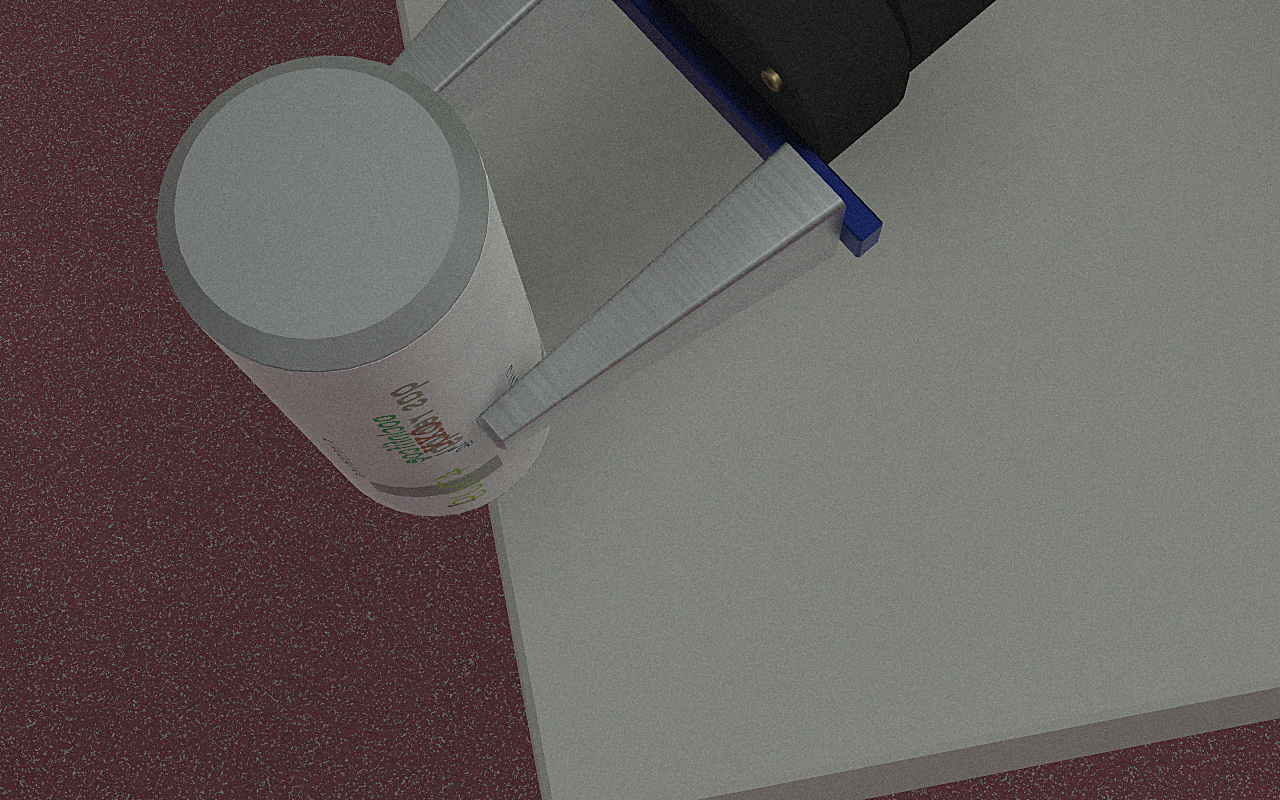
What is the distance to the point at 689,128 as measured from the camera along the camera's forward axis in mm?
614

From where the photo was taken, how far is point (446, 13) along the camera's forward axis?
0.352 metres

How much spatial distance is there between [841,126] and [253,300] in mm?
124

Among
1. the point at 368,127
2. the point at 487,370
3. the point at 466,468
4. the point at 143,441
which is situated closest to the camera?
the point at 368,127

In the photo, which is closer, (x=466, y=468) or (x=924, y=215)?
(x=466, y=468)

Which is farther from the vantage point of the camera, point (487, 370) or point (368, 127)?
point (487, 370)

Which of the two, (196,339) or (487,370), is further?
(196,339)

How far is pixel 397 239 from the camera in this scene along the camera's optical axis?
0.282 metres

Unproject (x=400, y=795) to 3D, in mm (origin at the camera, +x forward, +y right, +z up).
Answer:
(1320, -174, -287)

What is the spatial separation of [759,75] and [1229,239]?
0.979 feet

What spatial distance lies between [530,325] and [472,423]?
0.025 meters

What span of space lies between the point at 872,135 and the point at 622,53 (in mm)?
92

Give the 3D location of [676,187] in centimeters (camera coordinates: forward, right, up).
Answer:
(60.0, 1.2, 7.0)

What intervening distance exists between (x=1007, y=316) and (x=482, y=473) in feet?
0.818

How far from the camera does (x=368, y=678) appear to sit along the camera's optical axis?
136.9 centimetres

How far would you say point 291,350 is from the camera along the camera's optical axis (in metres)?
0.280

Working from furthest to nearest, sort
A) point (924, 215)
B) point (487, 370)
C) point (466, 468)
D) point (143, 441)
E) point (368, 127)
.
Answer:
point (143, 441) > point (924, 215) > point (466, 468) > point (487, 370) > point (368, 127)

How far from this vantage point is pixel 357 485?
39.3cm

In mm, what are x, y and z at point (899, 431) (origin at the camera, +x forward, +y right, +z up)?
(550, 79, -10)

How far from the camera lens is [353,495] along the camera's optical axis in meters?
1.455

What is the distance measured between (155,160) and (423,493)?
134.4 cm

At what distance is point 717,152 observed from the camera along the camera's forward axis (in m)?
0.608

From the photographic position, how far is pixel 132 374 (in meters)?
1.515
